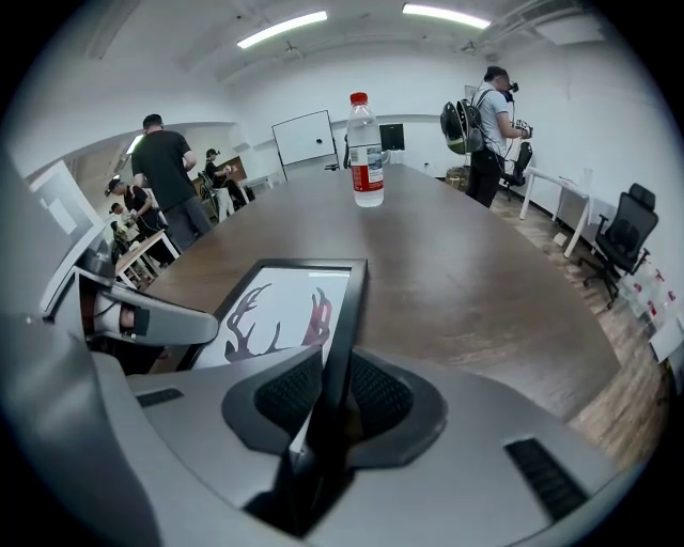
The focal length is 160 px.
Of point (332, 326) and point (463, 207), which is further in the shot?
point (463, 207)

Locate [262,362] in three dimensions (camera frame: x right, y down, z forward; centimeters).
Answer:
(-3.8, 4.6, 6.8)

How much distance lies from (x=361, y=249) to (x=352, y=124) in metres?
0.24

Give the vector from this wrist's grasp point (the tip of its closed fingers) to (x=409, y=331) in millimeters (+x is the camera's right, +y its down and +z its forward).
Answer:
(63, -3, 12)

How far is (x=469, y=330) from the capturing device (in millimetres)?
106

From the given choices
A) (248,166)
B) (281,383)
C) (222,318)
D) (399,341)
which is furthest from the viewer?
(248,166)

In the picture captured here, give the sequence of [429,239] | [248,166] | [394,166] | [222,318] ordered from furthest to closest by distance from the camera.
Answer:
[248,166] → [394,166] → [429,239] → [222,318]

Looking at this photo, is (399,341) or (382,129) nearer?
(399,341)

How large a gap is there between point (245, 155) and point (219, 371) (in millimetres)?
4521

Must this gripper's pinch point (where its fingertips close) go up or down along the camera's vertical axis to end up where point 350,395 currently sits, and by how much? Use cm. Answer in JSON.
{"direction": "down", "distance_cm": 3.1}

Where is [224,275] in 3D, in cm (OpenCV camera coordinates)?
(-18.3, 1.0, 22.4)

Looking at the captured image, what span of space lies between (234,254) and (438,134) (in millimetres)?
4204

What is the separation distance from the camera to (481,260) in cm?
16.1

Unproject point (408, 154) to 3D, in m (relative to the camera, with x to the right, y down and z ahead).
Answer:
(1.464, -2.454, 2.869)

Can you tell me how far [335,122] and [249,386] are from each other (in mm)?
3875

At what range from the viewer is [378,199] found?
0.33 metres

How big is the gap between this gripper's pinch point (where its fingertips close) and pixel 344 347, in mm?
11

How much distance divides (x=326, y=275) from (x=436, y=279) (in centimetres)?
11.7

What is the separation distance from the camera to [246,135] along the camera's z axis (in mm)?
2663

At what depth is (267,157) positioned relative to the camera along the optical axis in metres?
3.04

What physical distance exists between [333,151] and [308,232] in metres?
3.46

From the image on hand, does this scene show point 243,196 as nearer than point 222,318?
No

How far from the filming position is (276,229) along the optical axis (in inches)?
12.78

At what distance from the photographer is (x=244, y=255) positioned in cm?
26.1

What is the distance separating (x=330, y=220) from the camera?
0.31 metres

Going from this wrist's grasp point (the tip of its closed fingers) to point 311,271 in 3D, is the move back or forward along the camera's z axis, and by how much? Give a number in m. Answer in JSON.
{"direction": "forward", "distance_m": 0.074}

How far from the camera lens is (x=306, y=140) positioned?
107.57 inches
